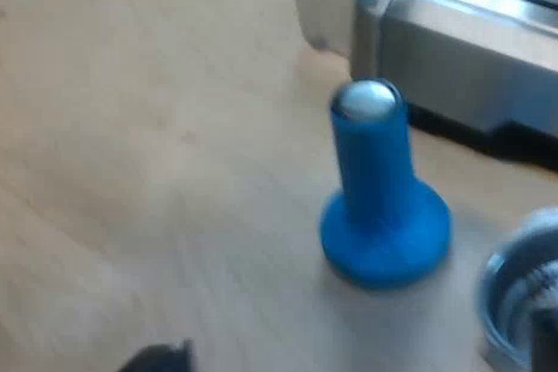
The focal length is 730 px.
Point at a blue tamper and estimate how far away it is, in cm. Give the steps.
Position in the image: (385, 226)
Opposite edges: (385, 81), (385, 286)
Size in the image = 286 − 81 = 205 px
Physical size ≈ 7.5 cm
Depth = focal length × physical size / size in the image = 730 × 7.5 / 205 = 26.7 cm
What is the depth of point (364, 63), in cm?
32.4
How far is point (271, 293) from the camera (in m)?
0.28
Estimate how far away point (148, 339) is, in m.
0.27
